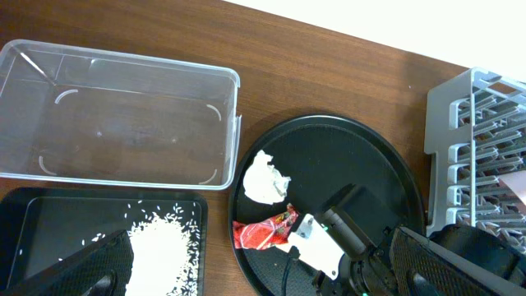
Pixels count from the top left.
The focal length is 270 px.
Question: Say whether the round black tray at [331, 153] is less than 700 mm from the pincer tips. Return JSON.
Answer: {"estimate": true}

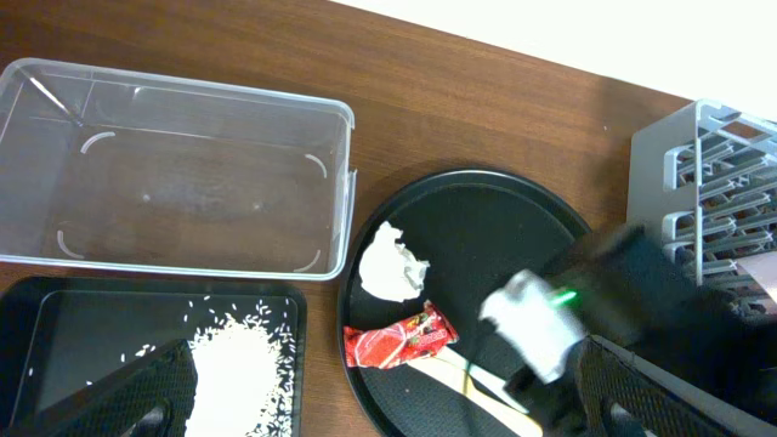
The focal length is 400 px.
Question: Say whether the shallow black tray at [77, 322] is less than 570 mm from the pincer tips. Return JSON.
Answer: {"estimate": true}

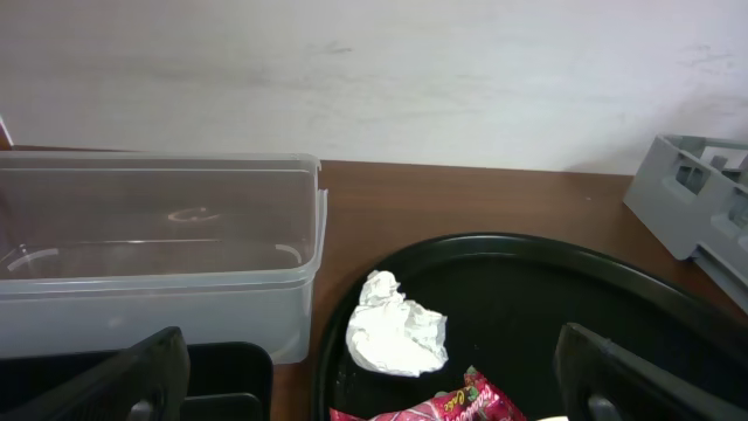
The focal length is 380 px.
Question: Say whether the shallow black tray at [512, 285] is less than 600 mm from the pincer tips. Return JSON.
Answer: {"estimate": true}

